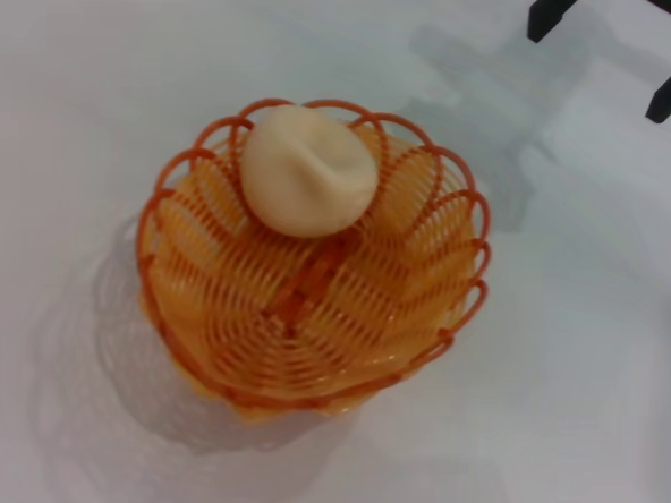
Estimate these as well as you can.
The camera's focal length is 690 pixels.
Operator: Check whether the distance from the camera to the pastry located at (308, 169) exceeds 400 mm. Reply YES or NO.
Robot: NO
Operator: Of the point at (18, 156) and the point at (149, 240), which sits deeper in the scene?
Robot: The point at (18, 156) is further away.
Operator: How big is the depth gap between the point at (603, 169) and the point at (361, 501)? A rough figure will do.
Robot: Estimated 192 mm.
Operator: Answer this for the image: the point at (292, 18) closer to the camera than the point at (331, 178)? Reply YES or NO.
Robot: NO
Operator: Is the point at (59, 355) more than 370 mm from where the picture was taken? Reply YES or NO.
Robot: NO
